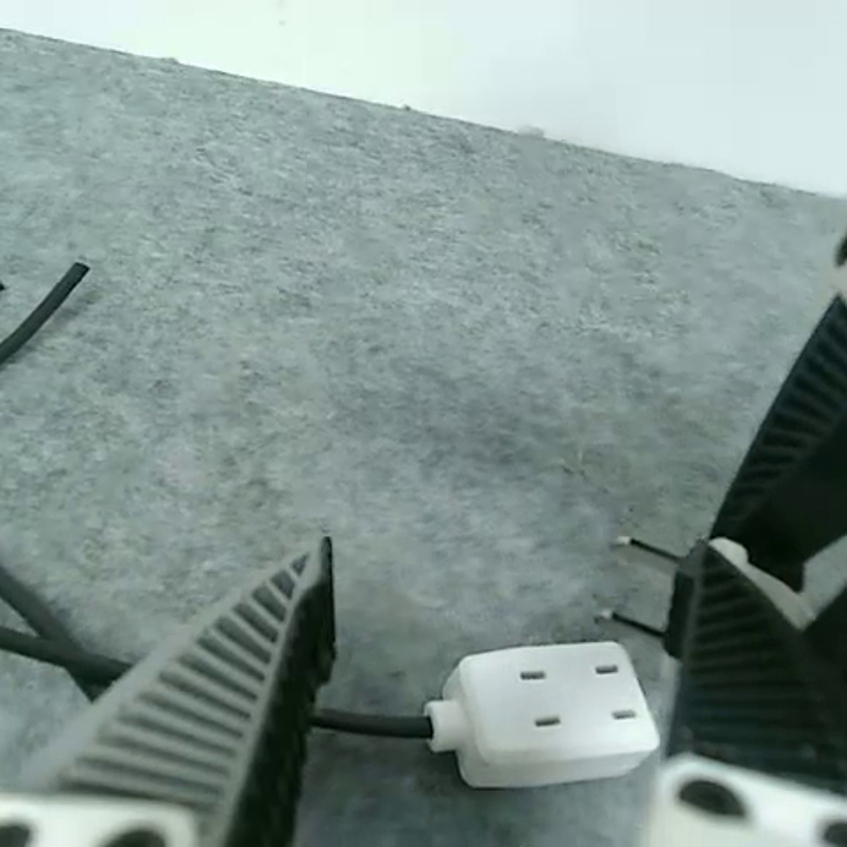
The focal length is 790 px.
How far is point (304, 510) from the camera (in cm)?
23.8
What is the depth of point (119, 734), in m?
0.087
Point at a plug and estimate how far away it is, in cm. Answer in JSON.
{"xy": [528, 715], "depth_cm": 19.3}
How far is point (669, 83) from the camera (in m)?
0.444
